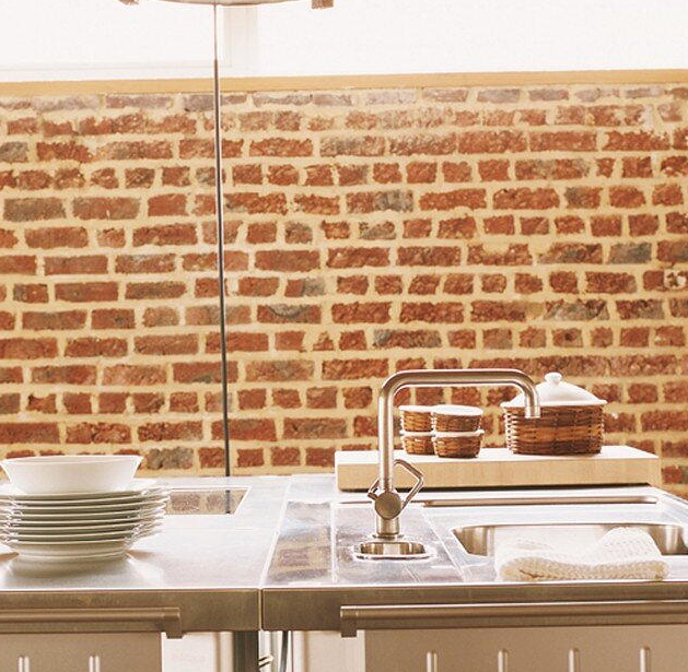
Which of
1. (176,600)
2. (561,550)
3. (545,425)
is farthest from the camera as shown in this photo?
(545,425)

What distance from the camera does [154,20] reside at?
4307 millimetres

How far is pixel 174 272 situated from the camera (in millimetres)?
4172

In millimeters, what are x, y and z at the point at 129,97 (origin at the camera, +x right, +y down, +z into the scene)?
(-717, -797, 4153)

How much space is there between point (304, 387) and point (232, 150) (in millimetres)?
829

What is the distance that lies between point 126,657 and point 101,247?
2636 mm

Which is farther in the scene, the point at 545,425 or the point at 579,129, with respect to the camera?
the point at 579,129

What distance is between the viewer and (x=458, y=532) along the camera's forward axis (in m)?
2.31

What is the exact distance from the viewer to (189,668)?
5.52ft

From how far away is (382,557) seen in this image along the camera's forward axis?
6.37ft

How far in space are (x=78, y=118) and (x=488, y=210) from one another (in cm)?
141

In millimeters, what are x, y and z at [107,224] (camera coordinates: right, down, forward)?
(-793, -374, 4165)

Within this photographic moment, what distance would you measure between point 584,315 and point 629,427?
401 mm

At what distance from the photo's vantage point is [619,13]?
4.39m

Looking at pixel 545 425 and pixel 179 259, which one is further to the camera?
pixel 179 259

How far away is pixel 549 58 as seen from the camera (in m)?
4.36

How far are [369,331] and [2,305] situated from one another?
1.23 meters

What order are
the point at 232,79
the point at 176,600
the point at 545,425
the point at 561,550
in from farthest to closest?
the point at 232,79 → the point at 545,425 → the point at 561,550 → the point at 176,600

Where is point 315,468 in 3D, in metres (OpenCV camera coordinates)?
(-0.10, 0.44, 4.17)

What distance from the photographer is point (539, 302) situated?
422 centimetres

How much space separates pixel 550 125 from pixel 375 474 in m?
1.85

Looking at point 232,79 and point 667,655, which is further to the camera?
point 232,79

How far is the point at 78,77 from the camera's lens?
14.0 ft
